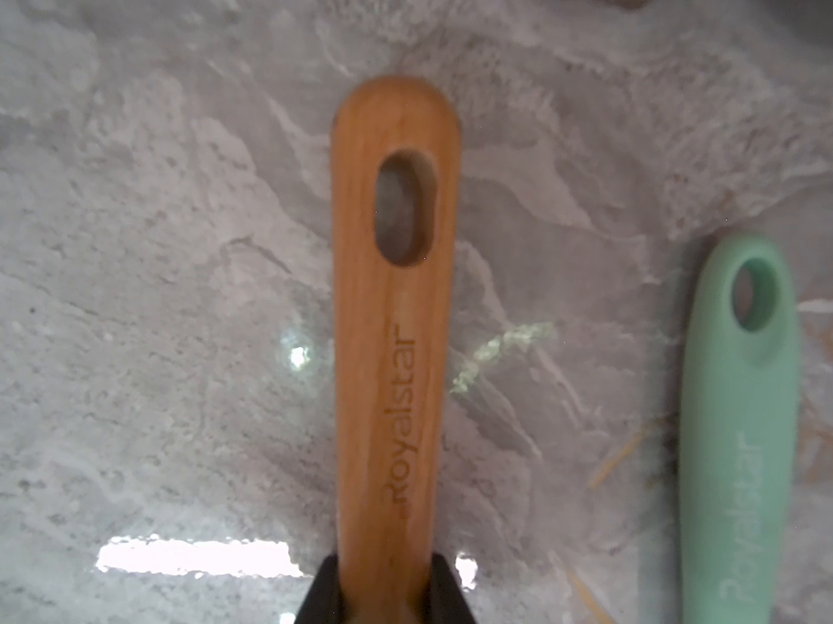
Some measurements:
Aligning the TCP with the mint handle requires a shift to the right.
The mint handle sits 8.1cm from the camera.
Measured in the wrist cam image, the mint handle's vertical distance from the end effector's aim line is 3.2cm up.
